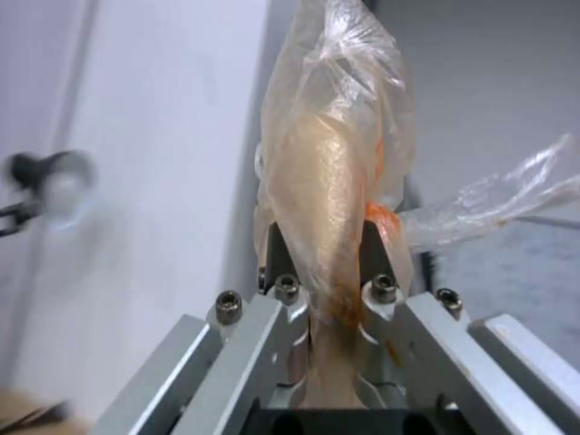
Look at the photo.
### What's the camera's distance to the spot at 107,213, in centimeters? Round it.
Maybe 77 cm.

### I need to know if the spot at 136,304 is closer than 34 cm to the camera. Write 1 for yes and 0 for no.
0

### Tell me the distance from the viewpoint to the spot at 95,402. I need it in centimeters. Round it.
Somewhere near 65 cm.

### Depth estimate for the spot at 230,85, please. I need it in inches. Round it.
Close to 27 in.

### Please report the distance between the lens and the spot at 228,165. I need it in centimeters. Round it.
Around 67 cm.

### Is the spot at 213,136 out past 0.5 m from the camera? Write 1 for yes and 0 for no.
1

